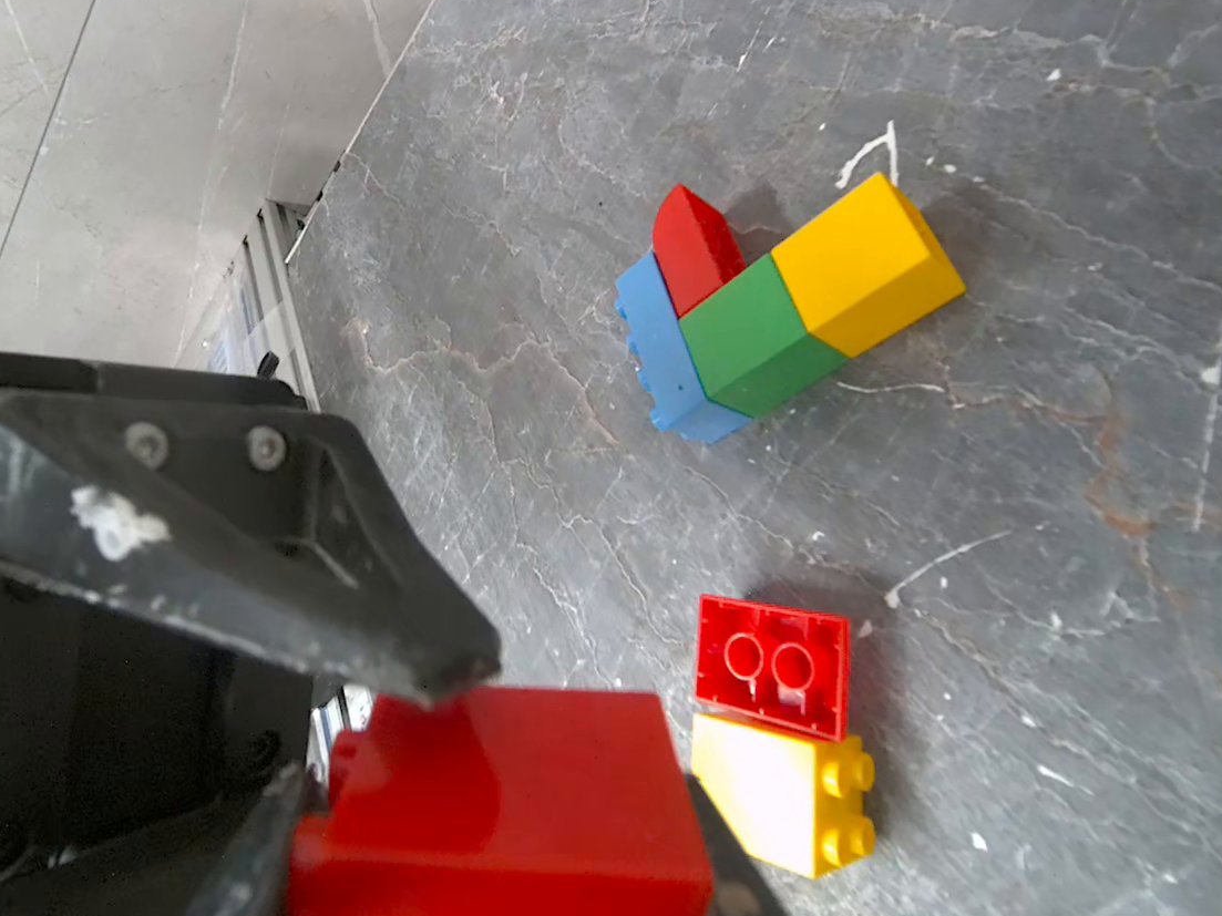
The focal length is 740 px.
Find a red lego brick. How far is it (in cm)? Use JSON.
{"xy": [501, 847], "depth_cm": 7.8}
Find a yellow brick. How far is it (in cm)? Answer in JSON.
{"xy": [790, 796], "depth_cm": 20.6}
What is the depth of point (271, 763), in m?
0.153
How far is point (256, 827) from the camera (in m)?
0.081
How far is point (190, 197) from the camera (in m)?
0.647
